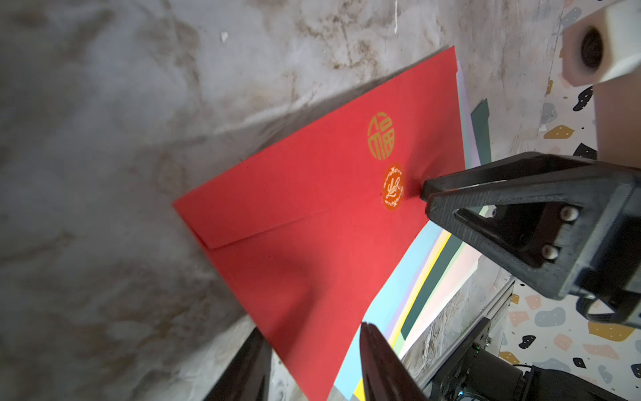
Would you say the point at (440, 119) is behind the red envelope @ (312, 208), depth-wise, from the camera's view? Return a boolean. True
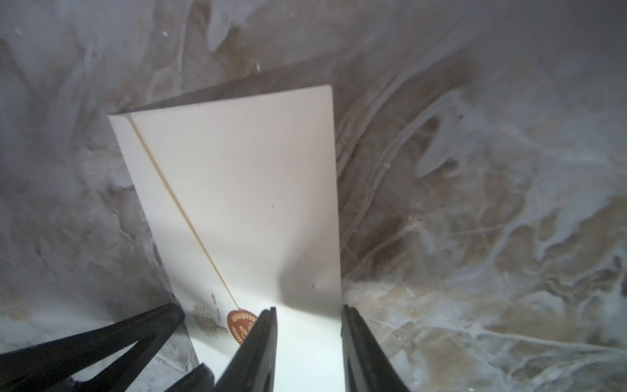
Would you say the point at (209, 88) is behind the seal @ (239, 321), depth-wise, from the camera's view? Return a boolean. False
